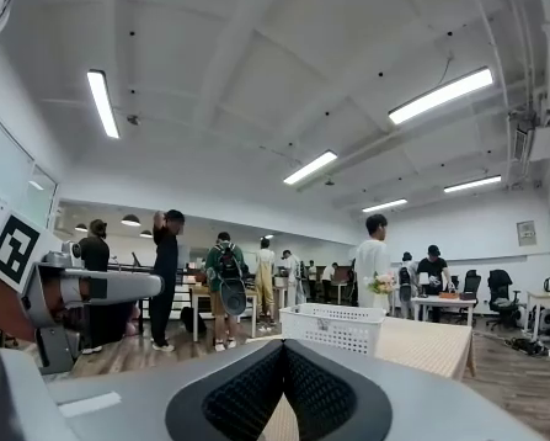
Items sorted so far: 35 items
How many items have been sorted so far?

35 items

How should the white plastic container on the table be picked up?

Grip it by the rim

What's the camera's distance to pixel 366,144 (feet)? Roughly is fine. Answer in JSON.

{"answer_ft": 10}

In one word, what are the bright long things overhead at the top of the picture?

Lights

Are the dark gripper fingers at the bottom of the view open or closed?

Closed, tips touching

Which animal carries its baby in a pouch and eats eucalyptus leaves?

The koala

